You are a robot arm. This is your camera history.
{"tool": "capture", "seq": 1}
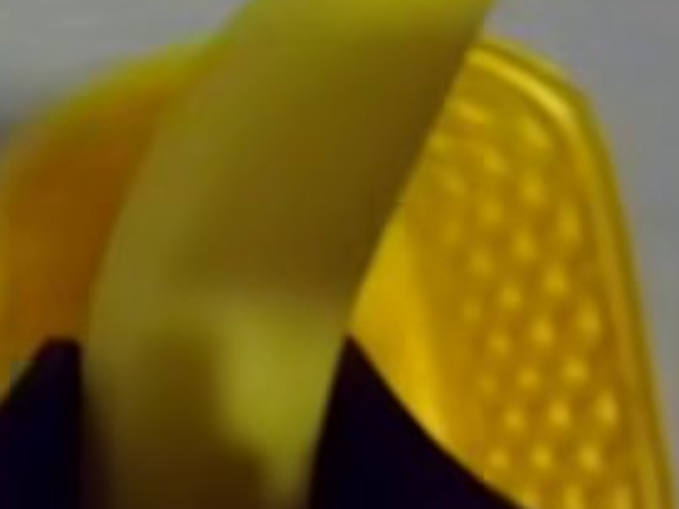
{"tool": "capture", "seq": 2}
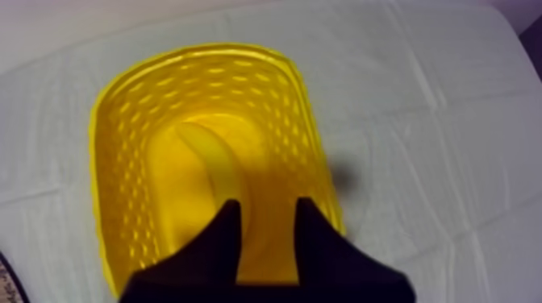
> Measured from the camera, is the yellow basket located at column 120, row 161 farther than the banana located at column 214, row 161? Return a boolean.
false
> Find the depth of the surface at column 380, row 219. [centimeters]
33.0
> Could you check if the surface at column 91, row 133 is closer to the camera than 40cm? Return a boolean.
true
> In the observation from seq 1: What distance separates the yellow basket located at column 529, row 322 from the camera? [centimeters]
31.2
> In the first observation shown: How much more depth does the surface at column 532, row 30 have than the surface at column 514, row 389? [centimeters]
6.5
